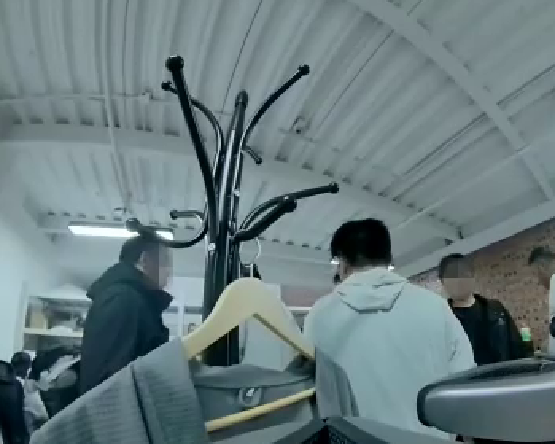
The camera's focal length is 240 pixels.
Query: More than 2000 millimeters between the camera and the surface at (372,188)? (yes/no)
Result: Yes
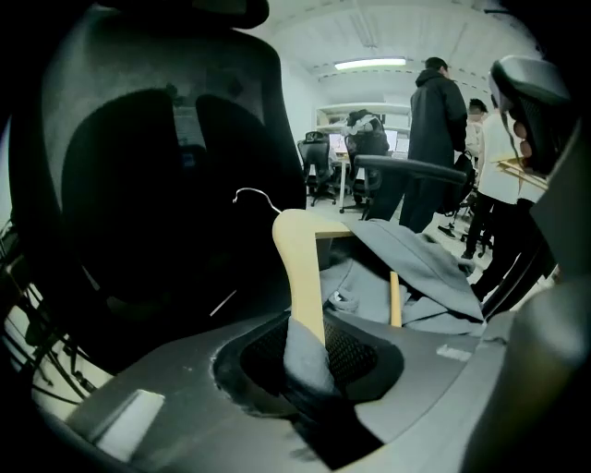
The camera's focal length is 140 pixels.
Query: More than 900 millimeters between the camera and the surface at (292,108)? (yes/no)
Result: Yes
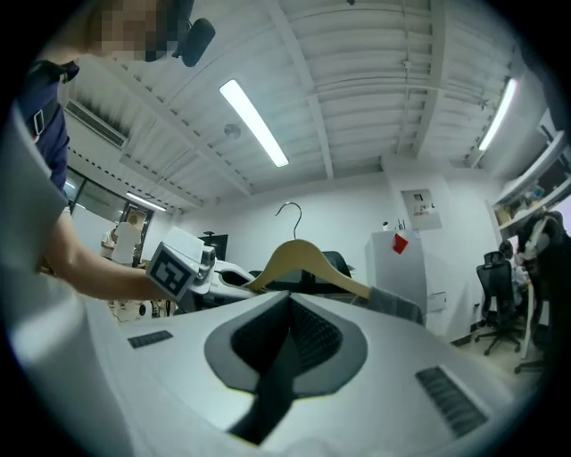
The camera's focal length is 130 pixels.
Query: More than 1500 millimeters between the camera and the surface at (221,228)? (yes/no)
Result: Yes
